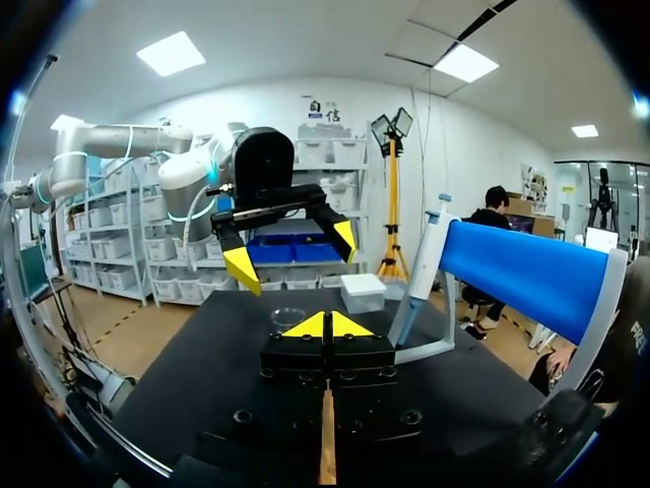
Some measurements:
Does the camera see the pipette at column 424, row 259 at a greater distance than the spot at pixel column 243, row 95?
Options: No | Yes
No
I'd like the distance from the camera to the spot at pixel column 413, row 63.
Options: 165 centimeters | 83 centimeters | 42 centimeters | 21 centimeters
165 centimeters
Looking at this photo, is the spot at pixel column 261, row 308 farther from the camera than the spot at pixel column 320, row 125?
Options: No | Yes
No
Need depth of the spot at pixel column 219, row 279 from the camera.
Options: 47 centimeters | 96 centimeters | 193 centimeters
193 centimeters
How far from the camera would you say the spot at pixel column 238, row 115 is?
Options: 205 centimeters | 101 centimeters
205 centimeters
What depth would a depth sensor at the camera report for the spot at pixel column 447, row 116?
Options: 378 centimeters | 232 centimeters
232 centimeters
what is distance between the pipette at column 424, row 259 and the spot at pixel column 238, row 115
Options: 58 centimeters | 260 centimeters | 548 centimeters | 123 centimeters
260 centimeters
